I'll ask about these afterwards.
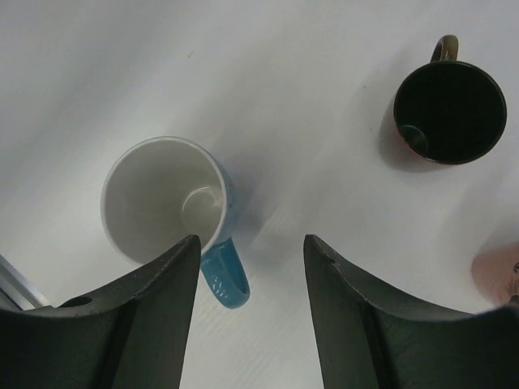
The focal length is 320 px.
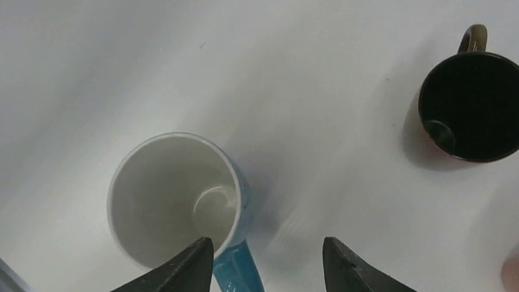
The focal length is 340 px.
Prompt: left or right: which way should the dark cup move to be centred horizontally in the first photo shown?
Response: left

